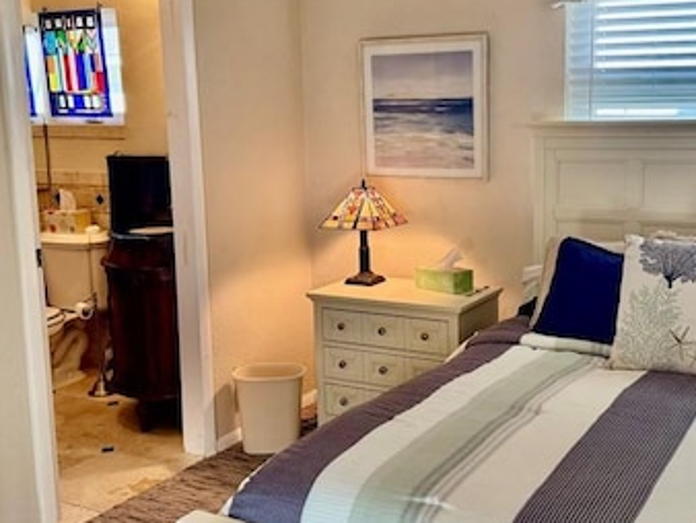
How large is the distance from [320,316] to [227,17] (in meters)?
1.36

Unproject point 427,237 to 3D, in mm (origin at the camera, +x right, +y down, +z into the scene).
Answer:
(373, -111, 4173)

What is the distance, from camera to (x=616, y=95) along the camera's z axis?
364cm

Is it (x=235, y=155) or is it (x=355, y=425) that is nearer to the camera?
(x=355, y=425)

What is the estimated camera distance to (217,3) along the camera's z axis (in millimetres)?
3842

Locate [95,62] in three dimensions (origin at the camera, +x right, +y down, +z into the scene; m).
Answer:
(-1.33, -1.05, 4.81)

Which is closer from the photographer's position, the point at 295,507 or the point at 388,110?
the point at 295,507

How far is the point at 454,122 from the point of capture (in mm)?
3999

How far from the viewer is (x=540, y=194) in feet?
12.3

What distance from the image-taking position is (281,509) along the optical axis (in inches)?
82.5

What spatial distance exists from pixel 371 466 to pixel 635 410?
30.8 inches

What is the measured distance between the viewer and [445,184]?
4081 mm

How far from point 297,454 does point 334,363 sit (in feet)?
5.50

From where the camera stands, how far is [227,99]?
3930 millimetres

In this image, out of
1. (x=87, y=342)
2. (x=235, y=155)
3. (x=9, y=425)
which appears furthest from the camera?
(x=87, y=342)

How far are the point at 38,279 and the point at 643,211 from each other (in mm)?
2304

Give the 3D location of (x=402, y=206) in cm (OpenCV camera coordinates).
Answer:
(26, -26, 422)

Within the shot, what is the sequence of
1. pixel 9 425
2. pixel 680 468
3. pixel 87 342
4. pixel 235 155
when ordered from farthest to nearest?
1. pixel 87 342
2. pixel 235 155
3. pixel 9 425
4. pixel 680 468

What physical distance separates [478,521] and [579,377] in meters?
0.95

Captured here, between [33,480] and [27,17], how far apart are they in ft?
9.36

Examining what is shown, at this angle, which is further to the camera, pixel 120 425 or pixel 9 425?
pixel 120 425

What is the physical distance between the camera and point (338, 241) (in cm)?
444

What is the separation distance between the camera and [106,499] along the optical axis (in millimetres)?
3607
